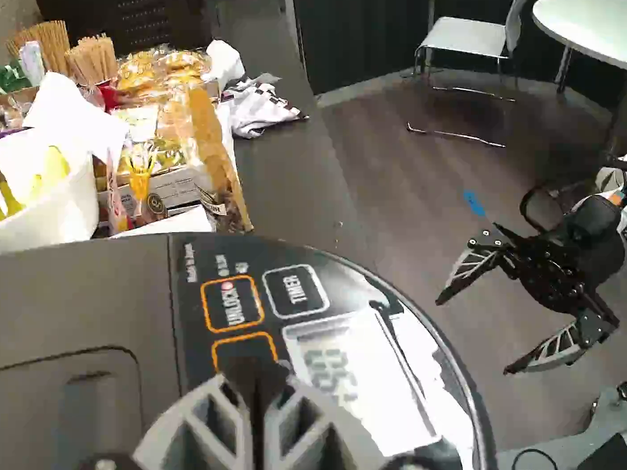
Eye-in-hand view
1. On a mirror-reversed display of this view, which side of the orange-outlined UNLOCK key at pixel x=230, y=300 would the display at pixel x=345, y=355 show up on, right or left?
left
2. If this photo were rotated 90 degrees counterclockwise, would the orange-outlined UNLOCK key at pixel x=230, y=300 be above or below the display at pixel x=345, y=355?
below
